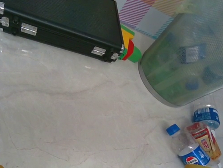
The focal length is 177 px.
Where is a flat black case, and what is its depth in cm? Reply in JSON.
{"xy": [59, 23], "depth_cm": 38.2}
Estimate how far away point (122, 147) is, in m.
0.40
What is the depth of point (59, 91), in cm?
38.4
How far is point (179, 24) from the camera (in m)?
0.41
